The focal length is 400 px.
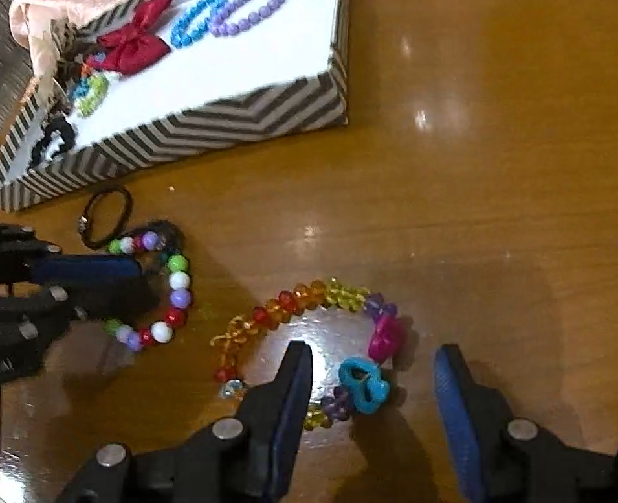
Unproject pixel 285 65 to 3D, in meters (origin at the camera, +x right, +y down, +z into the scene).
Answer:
(-0.017, -0.115, 0.228)

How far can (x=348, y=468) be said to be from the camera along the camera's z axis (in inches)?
5.08

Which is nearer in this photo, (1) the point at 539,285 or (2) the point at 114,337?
(1) the point at 539,285

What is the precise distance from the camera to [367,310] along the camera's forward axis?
0.145 meters

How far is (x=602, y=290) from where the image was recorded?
120 millimetres

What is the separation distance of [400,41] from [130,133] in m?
0.164

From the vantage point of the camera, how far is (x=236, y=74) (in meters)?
0.242

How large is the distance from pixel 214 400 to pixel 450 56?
0.692ft

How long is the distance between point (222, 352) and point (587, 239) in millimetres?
157

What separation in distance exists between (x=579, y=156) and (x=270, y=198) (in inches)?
5.76

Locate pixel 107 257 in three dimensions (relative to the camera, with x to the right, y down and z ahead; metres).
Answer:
(-0.102, 0.003, 0.182)

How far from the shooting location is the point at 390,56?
20.5 centimetres

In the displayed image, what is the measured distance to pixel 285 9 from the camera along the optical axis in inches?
10.31

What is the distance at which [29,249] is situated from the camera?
16.3 cm

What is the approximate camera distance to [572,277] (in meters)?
0.126

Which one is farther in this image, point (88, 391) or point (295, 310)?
point (88, 391)

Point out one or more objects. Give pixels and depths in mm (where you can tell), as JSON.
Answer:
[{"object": "wooden desk", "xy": [580, 131], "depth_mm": 147}, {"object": "translucent rainbow crystal bracelet", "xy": [283, 307]}]

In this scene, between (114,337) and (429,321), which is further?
(114,337)
